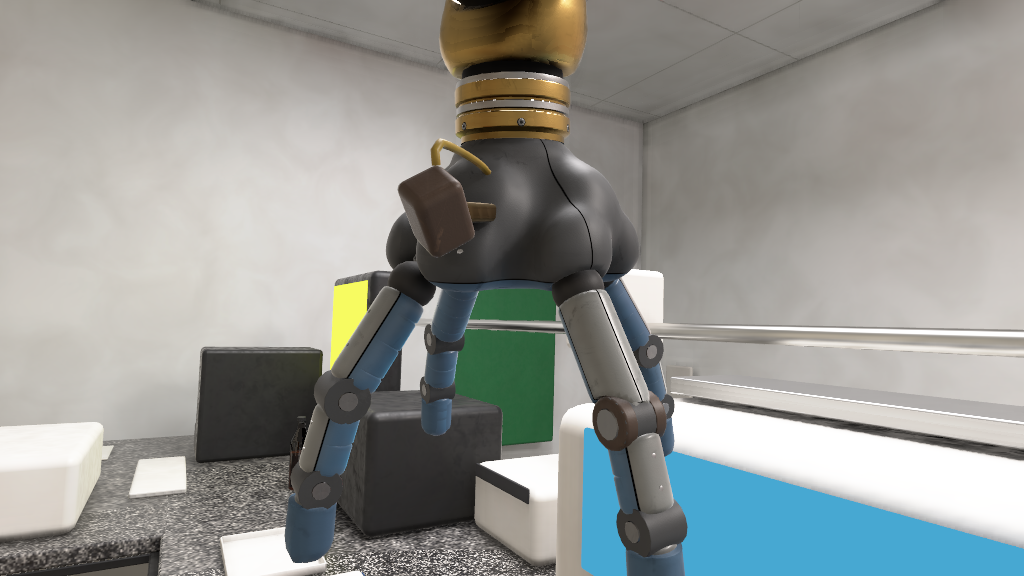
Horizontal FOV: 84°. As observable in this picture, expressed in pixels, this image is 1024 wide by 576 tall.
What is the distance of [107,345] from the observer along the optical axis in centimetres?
286.4

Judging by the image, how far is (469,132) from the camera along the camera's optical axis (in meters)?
0.278

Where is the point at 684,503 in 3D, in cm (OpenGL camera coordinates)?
(19.9, -24.9, -65.3)

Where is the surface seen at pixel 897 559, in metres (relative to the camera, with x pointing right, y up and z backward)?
(0.313, -0.221, -0.460)

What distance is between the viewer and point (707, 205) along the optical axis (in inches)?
163.37

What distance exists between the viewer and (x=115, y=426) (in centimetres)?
286.7

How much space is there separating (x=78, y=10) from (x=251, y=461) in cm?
243.7

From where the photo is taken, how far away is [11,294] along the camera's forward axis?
8.806 ft

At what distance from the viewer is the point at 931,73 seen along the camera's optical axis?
2935 millimetres

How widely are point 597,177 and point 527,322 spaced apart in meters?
1.662

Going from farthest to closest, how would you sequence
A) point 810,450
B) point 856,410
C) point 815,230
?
point 815,230 > point 856,410 > point 810,450

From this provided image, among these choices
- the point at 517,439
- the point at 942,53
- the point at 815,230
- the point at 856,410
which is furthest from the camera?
the point at 517,439

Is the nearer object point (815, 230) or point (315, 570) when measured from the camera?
point (315, 570)

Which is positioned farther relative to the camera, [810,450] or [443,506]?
[443,506]

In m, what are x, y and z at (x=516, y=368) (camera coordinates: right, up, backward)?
(0.031, -0.553, -3.885)

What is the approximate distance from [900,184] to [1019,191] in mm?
513

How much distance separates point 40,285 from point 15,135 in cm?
72.7

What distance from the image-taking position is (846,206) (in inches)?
128.89

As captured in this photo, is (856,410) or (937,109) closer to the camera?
(856,410)

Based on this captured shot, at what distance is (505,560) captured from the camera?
150.0 centimetres

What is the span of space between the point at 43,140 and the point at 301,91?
1.288 meters

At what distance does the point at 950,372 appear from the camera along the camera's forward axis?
2.787 meters

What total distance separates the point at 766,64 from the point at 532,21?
400.5 cm
